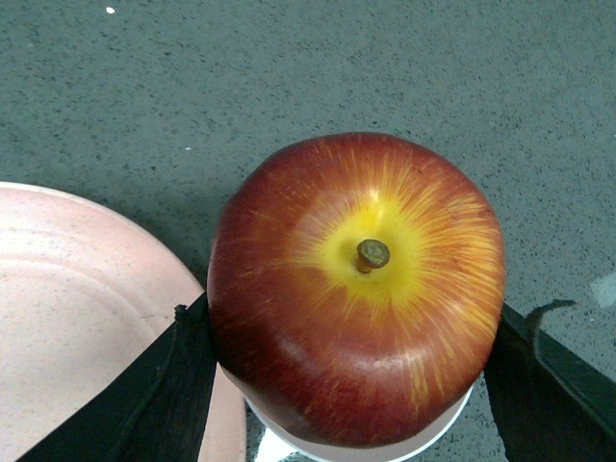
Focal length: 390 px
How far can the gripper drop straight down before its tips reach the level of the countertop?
The drop is 0.111 m.
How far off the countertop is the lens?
The camera is at 0.209 m.
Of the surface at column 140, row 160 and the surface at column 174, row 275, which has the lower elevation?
The surface at column 140, row 160 is lower.
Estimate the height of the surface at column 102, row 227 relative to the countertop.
Its height is 0.025 m.
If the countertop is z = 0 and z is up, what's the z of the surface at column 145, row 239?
Its height is 0.029 m.
